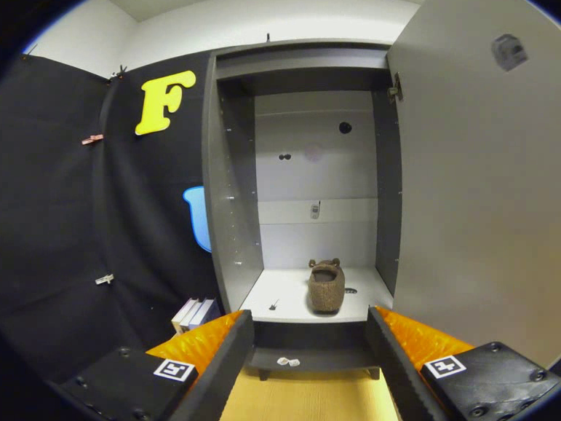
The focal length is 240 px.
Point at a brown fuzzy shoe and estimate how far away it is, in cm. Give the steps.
Pixel: (329, 284)
Edge pixels: (308, 285), (344, 285)
Span in the image = 344 − 308 = 36 px
Physical span ≈ 7.3 cm
Depth = focal length × physical span ÷ span in the image = 240 × 7.3 ÷ 36 = 48.7 cm
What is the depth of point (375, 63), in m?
0.349
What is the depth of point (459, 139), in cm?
22.0
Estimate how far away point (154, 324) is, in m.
0.802
